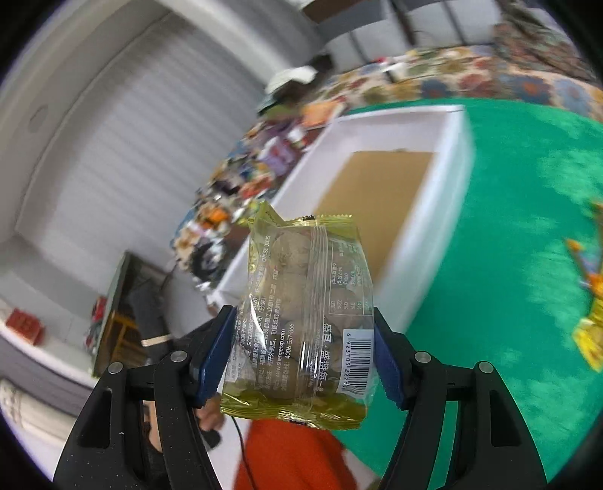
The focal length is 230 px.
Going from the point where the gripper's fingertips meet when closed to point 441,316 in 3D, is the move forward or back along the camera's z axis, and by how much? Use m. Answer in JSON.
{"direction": "forward", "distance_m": 0.125}

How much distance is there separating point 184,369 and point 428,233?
1.033 feet

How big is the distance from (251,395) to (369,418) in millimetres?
248

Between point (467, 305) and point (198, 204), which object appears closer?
point (467, 305)

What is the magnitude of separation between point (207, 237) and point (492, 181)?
3.190 feet

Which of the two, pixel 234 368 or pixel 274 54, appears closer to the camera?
pixel 234 368

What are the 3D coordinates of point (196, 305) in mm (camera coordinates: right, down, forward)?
(-951, 518, 1996)

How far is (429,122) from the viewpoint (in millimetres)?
314

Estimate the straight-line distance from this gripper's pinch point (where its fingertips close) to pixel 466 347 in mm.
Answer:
235

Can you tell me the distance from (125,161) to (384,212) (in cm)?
273.1

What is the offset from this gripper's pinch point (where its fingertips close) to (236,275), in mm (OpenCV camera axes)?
(-130, 17, 339)

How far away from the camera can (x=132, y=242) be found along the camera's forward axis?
2241 millimetres

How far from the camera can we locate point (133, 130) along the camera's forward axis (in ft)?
6.115

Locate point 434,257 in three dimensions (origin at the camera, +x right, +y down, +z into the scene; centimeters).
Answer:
(19.9, 1.1, 29.7)

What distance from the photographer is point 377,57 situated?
36.59 inches

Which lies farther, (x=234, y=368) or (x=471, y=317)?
(x=471, y=317)

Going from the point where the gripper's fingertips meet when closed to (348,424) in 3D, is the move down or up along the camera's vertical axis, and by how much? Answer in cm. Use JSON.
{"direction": "down", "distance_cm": 5.1}

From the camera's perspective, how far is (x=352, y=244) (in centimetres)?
13.0

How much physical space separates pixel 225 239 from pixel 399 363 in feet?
2.704

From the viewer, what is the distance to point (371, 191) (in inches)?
17.37

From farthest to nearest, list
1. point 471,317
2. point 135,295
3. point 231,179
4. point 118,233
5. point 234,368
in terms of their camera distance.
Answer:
point 118,233 > point 231,179 > point 471,317 > point 135,295 > point 234,368

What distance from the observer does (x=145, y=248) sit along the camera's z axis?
2.371 m

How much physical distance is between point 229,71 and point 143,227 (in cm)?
226.9

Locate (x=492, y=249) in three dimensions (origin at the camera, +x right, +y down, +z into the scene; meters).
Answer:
(0.267, -0.001, 0.238)

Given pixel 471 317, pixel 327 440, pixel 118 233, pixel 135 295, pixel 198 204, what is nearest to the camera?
pixel 135 295

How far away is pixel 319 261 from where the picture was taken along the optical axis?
12.3 centimetres

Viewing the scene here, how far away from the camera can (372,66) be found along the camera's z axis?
0.970 metres
